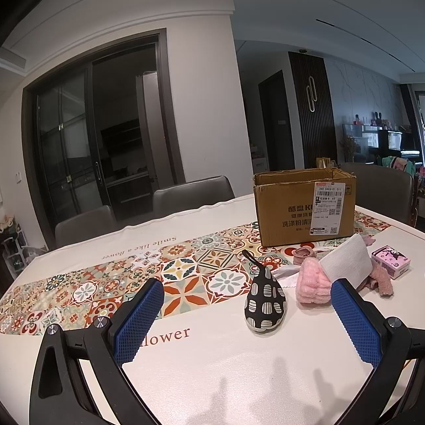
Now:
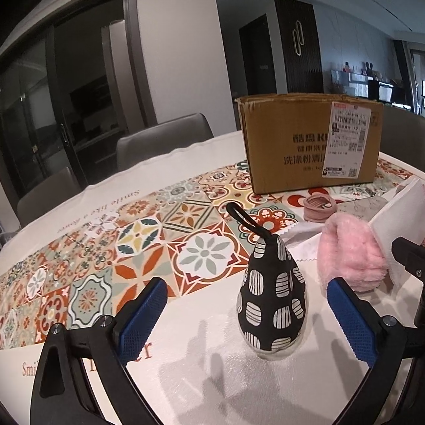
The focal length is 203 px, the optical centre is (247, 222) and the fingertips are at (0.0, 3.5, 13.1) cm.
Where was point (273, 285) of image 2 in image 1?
[262, 289]
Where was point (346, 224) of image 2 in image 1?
[307, 262]
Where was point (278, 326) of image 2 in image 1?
[264, 312]
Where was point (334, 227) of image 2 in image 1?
[303, 265]
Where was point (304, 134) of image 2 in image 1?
[296, 206]
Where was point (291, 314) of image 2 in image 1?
[272, 308]
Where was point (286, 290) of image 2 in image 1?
[269, 293]
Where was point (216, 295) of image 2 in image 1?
[233, 304]
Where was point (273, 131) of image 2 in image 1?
[274, 205]
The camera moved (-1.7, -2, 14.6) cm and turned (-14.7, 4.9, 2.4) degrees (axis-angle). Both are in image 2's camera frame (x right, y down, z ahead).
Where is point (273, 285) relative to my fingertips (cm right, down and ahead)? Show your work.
Same point in image 1: (262, 289)
Lens distortion: too large to triangulate
Estimated depth ≈ 12.6 cm
Right of the camera ≈ 1.7 cm
Down from the camera ≈ 4.1 cm
From the fingertips = (right, down, depth) - fingertips = (1.7, 4.1, 12.6) - (0.0, 3.5, 13.1) = (1.7, 0.6, -0.5) cm
Between the fingers? yes
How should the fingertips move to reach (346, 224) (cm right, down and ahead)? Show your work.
Same point in image 1: (307, 262)
Lens distortion: noticeable, but triangulation still works here
Corrected for the turn = (307, 262) rotated by (14.7, -4.9, -2.4) degrees = (288, 207)
Shift in x = 288 - 346 = -58 px
Pixels from centre = 288 - 247 = 41 px
Depth = (focal length · move right - pixels from centre · move ahead) / shift = (203 · (-1.7) - 41 · 14.6) / (-58) = (-345.1 - 598.6) / (-58) = -943.7 / (-58) = 16.3 cm
Right of the camera ≈ 8.7 cm
Down from the camera ≈ 0.1 cm
From the fingertips = (right, down, depth) - fingertips = (8.7, 0.1, 16.3) - (0.0, 3.5, 13.1) = (8.7, -3.4, 3.2) cm
Between the fingers? no
